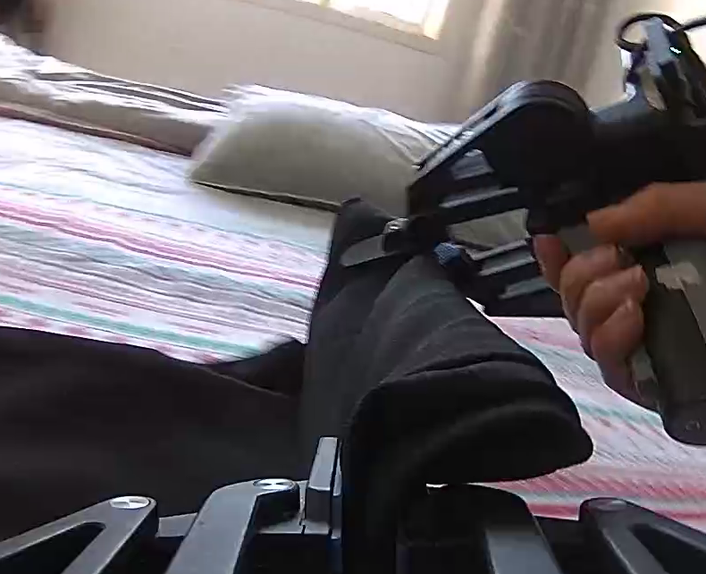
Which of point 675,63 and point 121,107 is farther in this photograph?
point 121,107

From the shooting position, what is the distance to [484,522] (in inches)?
3.62

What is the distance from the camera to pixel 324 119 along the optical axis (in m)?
1.007

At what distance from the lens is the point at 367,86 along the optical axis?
8.463ft

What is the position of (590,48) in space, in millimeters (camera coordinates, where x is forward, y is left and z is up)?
(2534, -975, 994)

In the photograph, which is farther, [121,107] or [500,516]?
[121,107]

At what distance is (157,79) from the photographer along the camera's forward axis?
8.033ft

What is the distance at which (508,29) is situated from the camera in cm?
248.3

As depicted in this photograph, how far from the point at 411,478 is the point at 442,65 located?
267.5 cm

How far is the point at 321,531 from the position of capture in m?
0.102

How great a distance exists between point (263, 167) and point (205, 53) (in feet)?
5.671

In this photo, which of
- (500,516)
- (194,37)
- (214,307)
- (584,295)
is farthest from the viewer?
(194,37)

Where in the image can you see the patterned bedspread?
(54, 236)

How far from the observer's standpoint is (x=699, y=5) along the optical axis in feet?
6.435

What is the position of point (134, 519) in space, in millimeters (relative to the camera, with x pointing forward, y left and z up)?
(89, 32, -33)

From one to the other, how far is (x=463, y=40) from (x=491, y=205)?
2.512m

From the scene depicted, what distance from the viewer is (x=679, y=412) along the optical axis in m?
0.213
